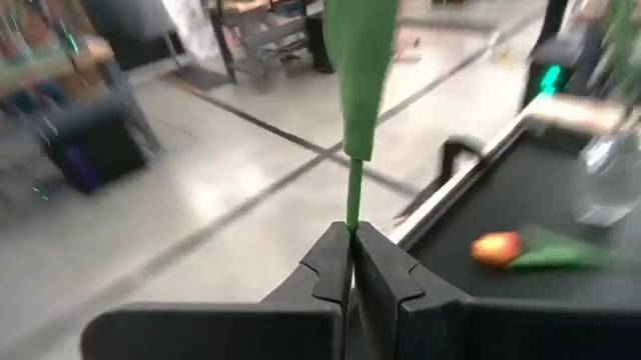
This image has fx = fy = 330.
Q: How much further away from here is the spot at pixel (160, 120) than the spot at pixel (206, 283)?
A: 1.71m.
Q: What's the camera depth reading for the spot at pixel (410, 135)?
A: 2.27m.
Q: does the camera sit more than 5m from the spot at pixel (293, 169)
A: No.
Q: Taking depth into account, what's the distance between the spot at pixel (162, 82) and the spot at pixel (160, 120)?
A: 1.31m.
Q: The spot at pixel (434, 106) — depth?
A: 2.55m.
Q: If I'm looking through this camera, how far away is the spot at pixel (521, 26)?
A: 3.69m.
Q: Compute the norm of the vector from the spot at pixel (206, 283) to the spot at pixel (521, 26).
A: 4.22m.
